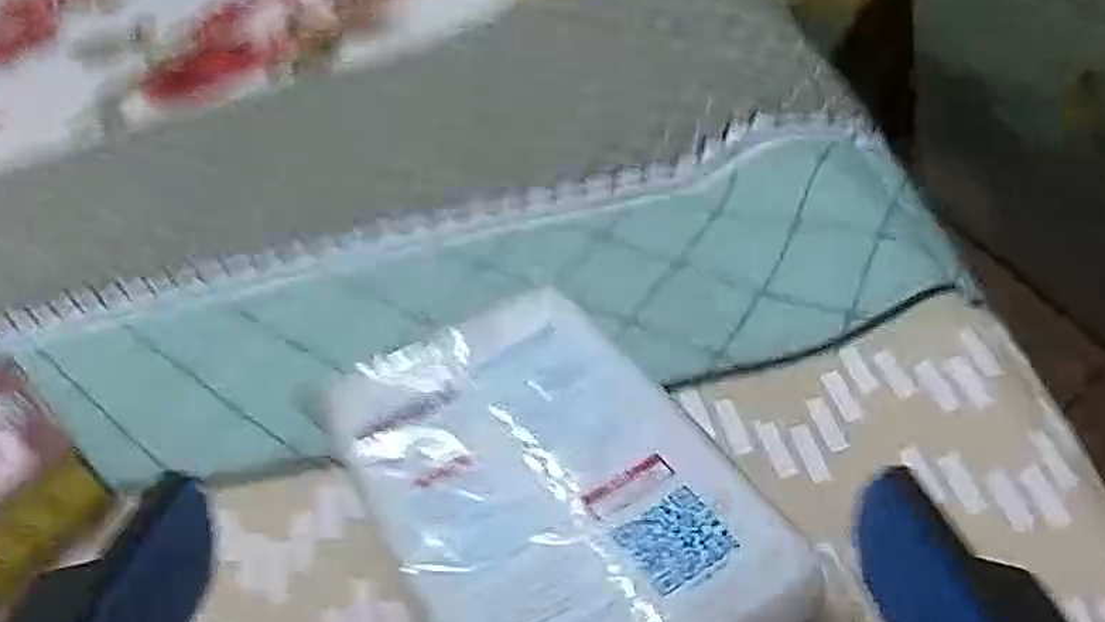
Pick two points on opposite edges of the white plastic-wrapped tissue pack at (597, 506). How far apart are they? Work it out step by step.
True size ≈ 6.2 cm
Edge pixels: (411, 602), (717, 446)
Size in pixels = sqrt((717 - 411)^2 + (602 - 446)^2) = 343 px
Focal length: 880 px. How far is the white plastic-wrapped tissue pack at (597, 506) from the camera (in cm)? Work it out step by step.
Depth = focal length * true size / size in pixels = 880 * 6.2 / 343 = 15.9 cm
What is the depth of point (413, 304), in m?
0.251
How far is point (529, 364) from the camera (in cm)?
17.7
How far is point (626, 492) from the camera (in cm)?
15.2
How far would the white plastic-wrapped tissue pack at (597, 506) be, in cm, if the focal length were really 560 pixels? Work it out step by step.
Depth = focal length * true size / size in pixels = 560 * 6.2 / 343 = 10.1 cm
